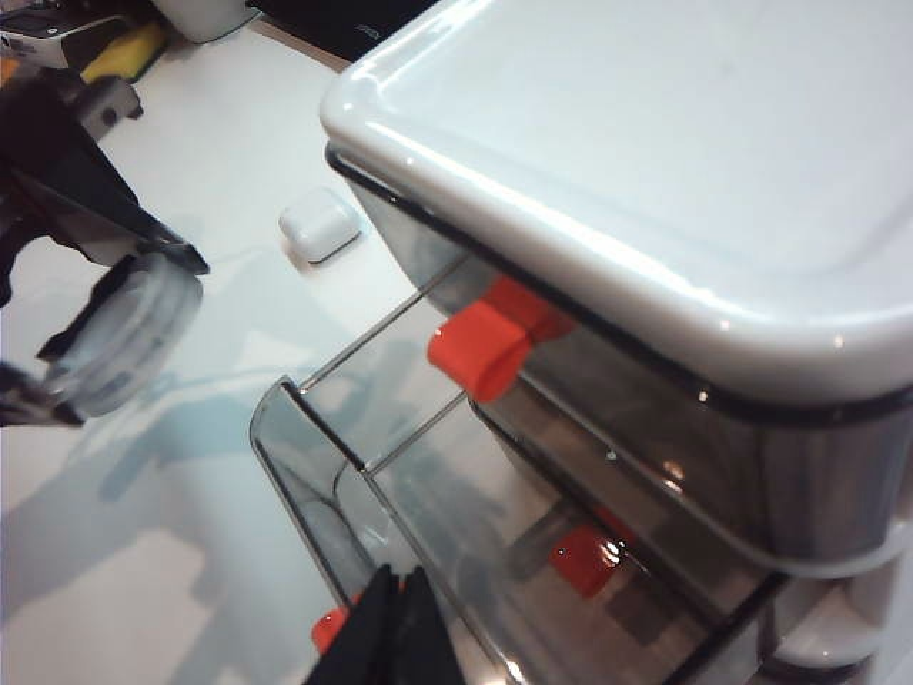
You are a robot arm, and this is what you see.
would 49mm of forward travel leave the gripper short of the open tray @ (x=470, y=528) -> yes
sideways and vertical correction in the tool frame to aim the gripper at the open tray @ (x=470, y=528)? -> right: 9mm, down: 106mm
